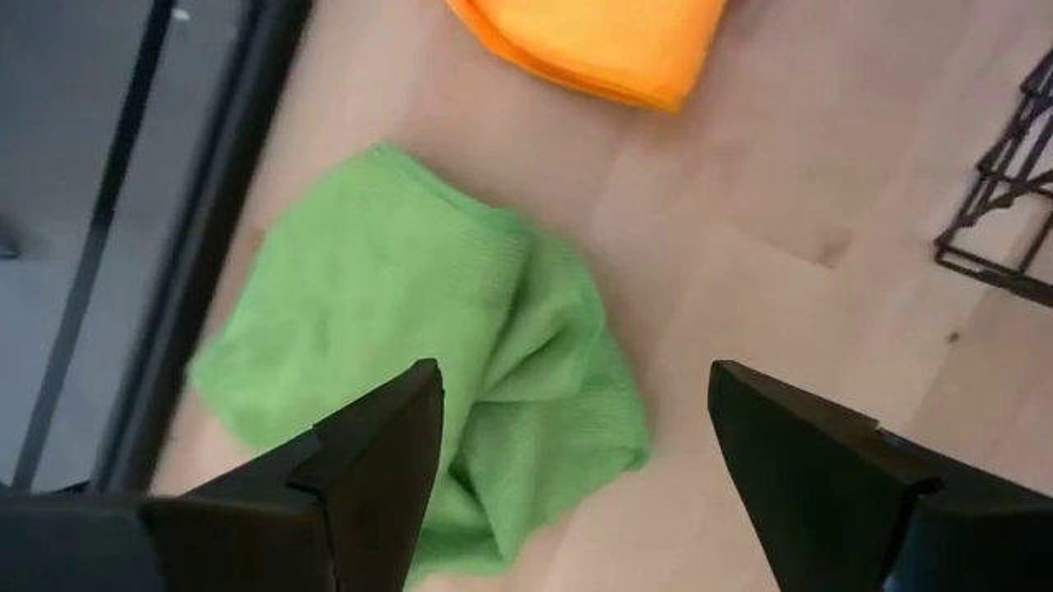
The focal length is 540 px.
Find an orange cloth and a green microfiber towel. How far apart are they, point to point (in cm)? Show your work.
Orange cloth: at (619, 48), depth ≈ 17.6 cm
Green microfiber towel: at (407, 273), depth ≈ 17.7 cm
Gap across the image ≈ 10.2 cm
Depth gap = 17.7 − 17.6 = 0.1 cm
Distance = √(gap across the image² + depth gap²) = √(10.2² + 0.1²) = 10.2 cm
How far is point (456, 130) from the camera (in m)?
0.230
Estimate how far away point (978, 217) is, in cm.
18.4
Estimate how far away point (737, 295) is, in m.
0.204
